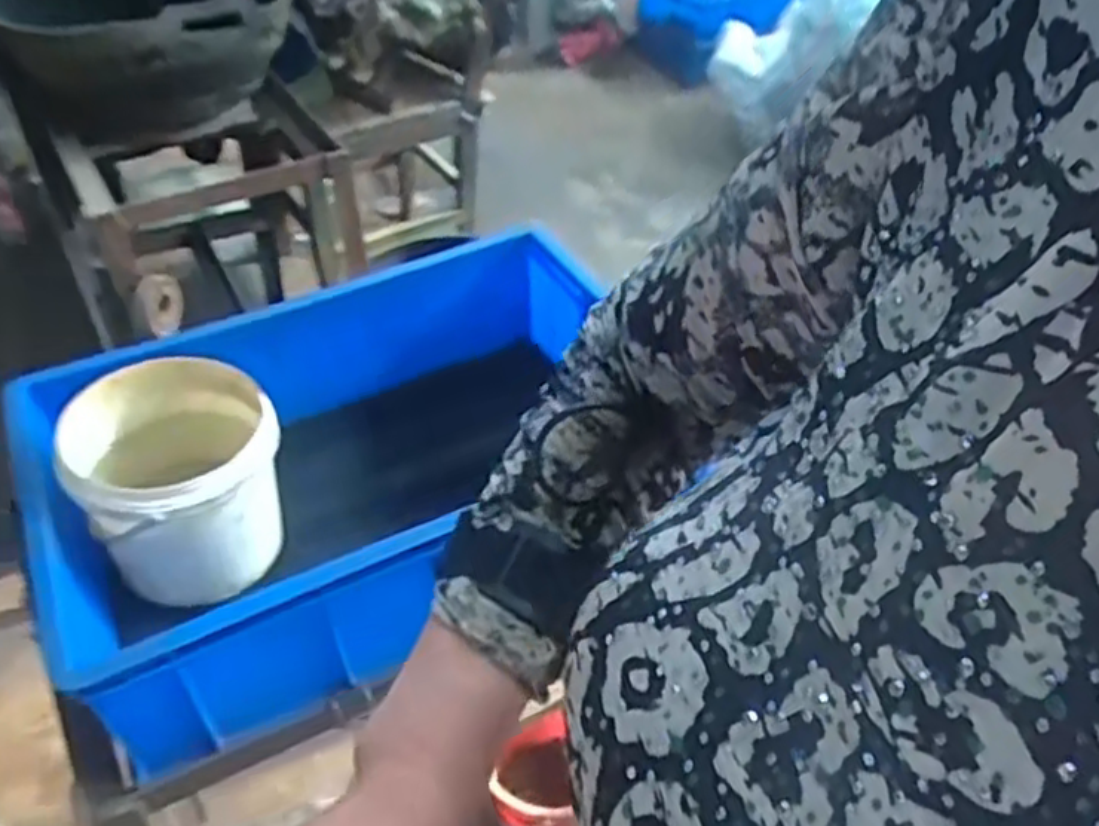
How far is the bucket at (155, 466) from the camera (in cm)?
75.0
